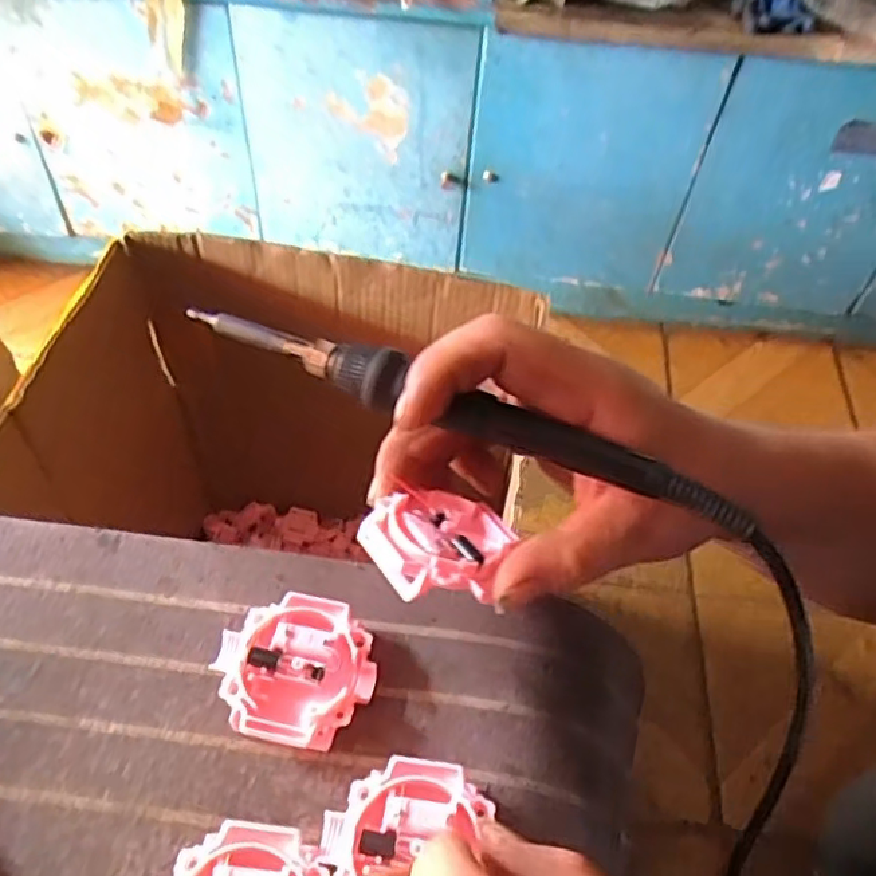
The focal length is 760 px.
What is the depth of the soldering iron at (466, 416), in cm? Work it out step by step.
Edge pixels: (187, 316), (738, 509)
Actual size across the line of sight ≈ 19.8 cm
Size in pixels = √((738 - 187)² + (509 - 316)²) = 584 px
Depth = focal length × actual size / size in pixels = 760 × 19.8 / 584 = 25.8 cm
